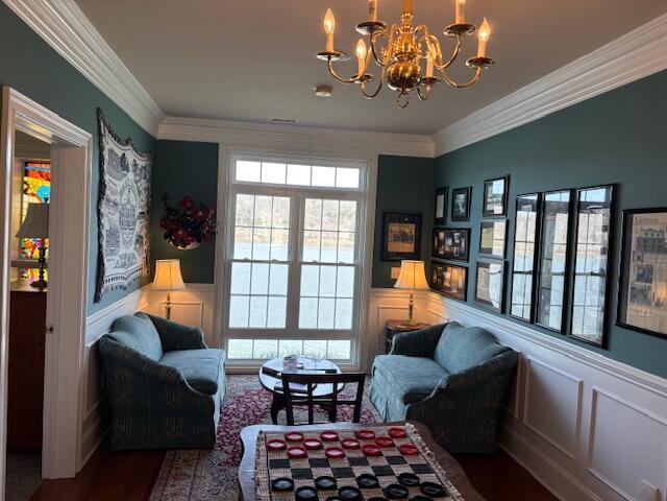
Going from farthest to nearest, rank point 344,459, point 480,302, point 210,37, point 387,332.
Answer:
1. point 387,332
2. point 480,302
3. point 210,37
4. point 344,459

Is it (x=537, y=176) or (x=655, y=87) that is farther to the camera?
(x=537, y=176)

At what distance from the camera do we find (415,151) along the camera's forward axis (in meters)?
5.55

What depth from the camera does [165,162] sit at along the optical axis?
5.20m

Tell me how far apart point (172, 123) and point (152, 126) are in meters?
0.28

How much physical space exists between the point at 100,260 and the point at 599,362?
3304 mm

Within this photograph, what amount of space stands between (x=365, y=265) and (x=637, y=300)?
318 cm

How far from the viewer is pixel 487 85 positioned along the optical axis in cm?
358

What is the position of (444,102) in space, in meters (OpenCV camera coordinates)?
(0.93, -1.24, 4.08)

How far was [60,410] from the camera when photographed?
304cm

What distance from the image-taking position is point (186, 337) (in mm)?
4508

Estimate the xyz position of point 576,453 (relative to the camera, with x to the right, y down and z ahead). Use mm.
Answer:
(1512, 1259, 3021)

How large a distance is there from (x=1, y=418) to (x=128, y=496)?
109 cm

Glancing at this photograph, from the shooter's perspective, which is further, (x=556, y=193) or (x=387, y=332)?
(x=387, y=332)

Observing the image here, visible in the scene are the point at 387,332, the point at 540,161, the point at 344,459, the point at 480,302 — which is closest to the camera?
the point at 344,459

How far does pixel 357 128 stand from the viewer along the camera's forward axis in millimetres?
5223

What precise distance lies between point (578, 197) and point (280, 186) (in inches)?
126

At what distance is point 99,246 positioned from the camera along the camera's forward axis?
3.42 meters

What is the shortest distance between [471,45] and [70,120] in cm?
239

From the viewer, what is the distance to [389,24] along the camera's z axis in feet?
8.80

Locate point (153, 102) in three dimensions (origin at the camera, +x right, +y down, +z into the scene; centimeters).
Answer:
(-165, -136, 447)

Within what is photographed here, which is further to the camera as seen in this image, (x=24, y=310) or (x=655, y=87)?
(x=24, y=310)

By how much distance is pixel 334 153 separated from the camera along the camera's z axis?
17.8 ft
